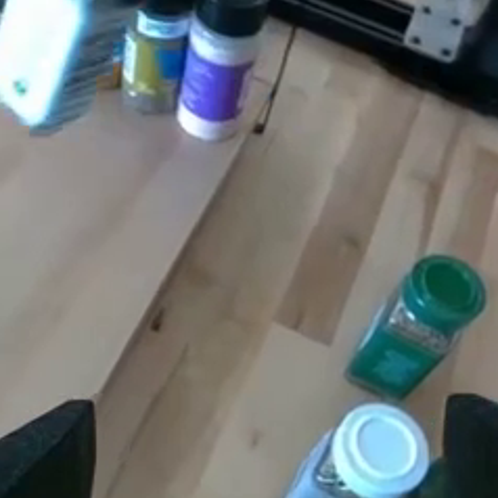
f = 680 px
Guess how far the dark-lidded jar located at <436, 302> is from the lens. Use a full sentence.
Answer:
The dark-lidded jar located at <436, 302> appears at a camera distance of 373 millimeters.
how wide the dark-lidded jar located at <436, 302> is? Use a full sentence.
Answer:
The real width of the dark-lidded jar located at <436, 302> is roughly 45 millimeters.
